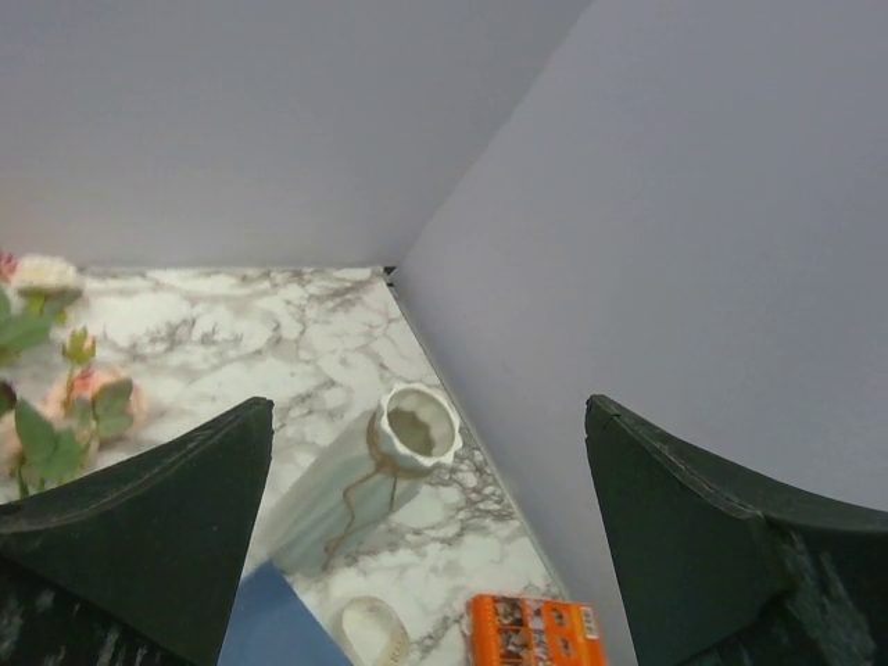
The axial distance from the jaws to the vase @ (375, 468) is 103 millimeters.
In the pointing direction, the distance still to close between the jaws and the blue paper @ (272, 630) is 28 millimeters.
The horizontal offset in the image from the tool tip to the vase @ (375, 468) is 46 millimeters left.
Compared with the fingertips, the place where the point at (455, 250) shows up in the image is higher.
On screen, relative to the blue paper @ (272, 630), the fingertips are higher.
